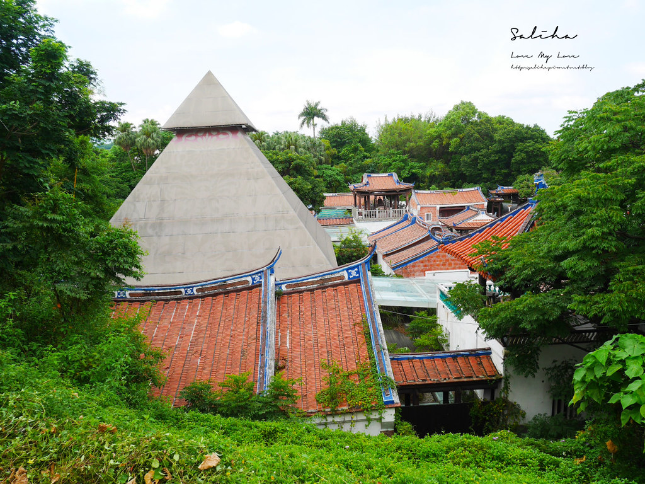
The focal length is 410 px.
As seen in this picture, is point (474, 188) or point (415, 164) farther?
point (415, 164)

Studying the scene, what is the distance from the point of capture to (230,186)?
1468cm

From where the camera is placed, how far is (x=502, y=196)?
4672cm

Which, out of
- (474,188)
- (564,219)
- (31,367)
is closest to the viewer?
(31,367)

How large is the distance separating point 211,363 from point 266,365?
131 cm

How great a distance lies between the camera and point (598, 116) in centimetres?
791

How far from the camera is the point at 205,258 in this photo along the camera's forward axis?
14188 mm

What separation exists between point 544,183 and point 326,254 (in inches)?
299

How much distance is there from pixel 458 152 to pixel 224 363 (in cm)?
5577

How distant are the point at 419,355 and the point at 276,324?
3.74 m

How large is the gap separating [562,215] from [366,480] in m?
6.28

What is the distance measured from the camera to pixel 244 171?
14828 millimetres

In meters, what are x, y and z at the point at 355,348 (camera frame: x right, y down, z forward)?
(0.71, 2.28, 8.77)

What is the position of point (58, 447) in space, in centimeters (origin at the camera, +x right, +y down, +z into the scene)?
(-230, 179, 357)

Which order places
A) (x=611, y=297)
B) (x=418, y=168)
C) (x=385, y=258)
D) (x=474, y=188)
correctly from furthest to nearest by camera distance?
(x=418, y=168) > (x=474, y=188) > (x=385, y=258) > (x=611, y=297)

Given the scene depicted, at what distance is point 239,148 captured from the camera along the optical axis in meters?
15.1

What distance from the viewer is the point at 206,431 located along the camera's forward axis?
219 inches

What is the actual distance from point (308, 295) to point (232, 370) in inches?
123

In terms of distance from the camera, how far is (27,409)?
12.9 ft

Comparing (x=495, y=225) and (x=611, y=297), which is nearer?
(x=611, y=297)

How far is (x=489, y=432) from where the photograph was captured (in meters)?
9.77

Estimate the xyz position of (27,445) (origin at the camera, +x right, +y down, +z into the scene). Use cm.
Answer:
(-259, 178, 358)
